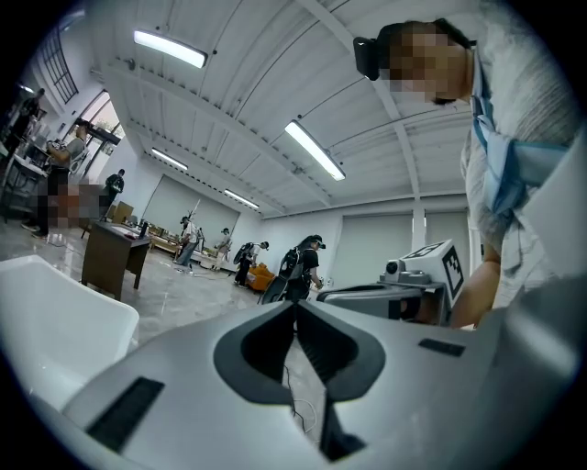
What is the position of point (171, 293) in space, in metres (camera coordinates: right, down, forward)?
(-1.930, 0.929, 1.660)

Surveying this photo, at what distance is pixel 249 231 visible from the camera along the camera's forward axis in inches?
215.31

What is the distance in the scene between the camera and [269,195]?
4.252m

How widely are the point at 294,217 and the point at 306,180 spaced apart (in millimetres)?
1849

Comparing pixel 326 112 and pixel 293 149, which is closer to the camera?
pixel 326 112

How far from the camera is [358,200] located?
9.136 ft

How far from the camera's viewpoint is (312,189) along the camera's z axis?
9.567ft

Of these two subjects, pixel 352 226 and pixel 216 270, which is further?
pixel 216 270

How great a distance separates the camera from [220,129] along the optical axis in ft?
6.591

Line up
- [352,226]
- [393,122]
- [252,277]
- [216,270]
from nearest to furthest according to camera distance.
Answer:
[393,122] → [352,226] → [252,277] → [216,270]

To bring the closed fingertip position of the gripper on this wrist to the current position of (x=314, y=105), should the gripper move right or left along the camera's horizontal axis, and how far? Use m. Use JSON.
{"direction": "right", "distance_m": 0.228}

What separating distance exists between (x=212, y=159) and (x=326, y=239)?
3509 millimetres

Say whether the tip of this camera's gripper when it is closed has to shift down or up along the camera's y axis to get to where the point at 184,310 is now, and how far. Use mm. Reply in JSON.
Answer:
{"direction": "down", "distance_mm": 964}

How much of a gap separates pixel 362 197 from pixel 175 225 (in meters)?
5.930

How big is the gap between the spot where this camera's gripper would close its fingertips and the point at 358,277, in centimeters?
287.6

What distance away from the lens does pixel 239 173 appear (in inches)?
131.57

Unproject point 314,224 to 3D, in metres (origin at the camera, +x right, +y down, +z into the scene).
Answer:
(0.529, -0.271, 3.802)

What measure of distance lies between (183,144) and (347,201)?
419.6 cm

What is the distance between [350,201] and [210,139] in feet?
10.819

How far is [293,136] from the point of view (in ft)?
5.115

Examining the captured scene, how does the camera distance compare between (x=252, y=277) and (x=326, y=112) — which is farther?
(x=252, y=277)

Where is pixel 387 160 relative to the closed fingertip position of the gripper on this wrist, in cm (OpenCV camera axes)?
(141.9, -119.8, 165.3)

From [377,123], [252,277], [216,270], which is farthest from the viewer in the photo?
[216,270]

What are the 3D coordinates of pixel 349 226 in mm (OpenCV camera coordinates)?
(1282, -186, 3115)

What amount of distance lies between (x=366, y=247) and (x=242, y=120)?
323.0 cm

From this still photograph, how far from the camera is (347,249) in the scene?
116.54 inches

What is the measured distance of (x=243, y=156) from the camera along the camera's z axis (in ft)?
8.754
